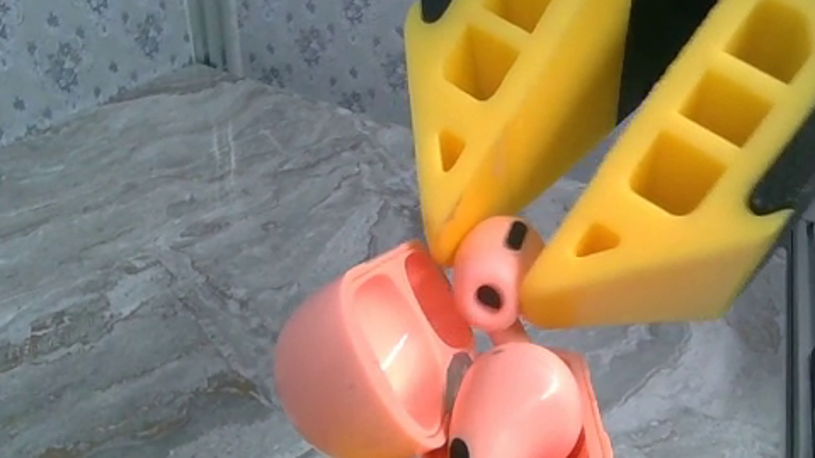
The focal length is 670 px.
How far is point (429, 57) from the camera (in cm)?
10.8
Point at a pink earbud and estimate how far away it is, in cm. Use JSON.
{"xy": [514, 424], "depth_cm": 7.1}
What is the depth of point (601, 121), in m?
0.138
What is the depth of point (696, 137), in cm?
9.3
